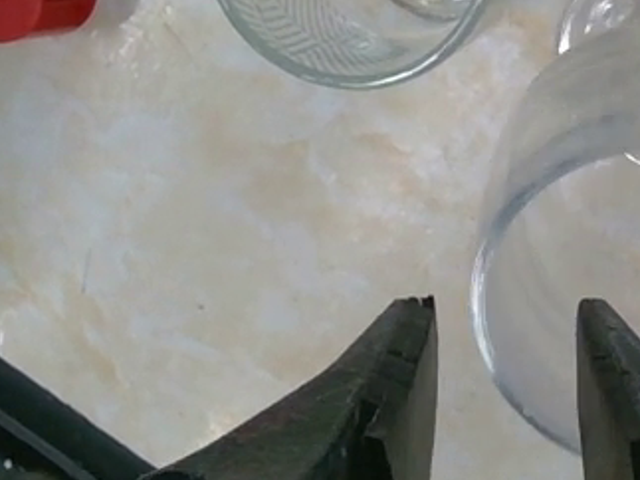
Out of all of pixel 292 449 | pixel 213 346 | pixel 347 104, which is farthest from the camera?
pixel 213 346

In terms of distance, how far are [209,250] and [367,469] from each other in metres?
0.280

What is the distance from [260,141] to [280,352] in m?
0.086

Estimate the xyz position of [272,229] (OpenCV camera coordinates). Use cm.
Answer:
(-1.6, -0.4, 34.3)

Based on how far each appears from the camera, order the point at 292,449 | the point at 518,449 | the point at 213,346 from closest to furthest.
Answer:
the point at 292,449, the point at 518,449, the point at 213,346

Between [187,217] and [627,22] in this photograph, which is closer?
[627,22]

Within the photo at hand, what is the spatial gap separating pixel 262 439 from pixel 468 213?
0.771 feet

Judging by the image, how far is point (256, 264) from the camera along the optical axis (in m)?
0.351

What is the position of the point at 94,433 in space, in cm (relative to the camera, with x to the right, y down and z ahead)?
(-9.3, 8.2, 40.5)

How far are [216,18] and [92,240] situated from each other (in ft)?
0.349

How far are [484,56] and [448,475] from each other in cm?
17.1

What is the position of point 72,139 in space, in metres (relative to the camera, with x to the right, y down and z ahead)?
(-0.092, -0.039, 0.359)

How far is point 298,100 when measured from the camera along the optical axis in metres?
0.323

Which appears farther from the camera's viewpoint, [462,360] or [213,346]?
[213,346]

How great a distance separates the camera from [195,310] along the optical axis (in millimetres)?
366

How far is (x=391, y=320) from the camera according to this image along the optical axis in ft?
0.411

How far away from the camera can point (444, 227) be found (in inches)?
12.59

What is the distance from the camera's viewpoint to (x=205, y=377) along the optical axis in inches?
14.78

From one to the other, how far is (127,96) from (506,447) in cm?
20.0

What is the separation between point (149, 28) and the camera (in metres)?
0.333

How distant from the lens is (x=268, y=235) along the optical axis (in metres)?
0.345

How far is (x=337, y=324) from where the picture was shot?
34.8 centimetres

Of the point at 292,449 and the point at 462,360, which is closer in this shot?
the point at 292,449
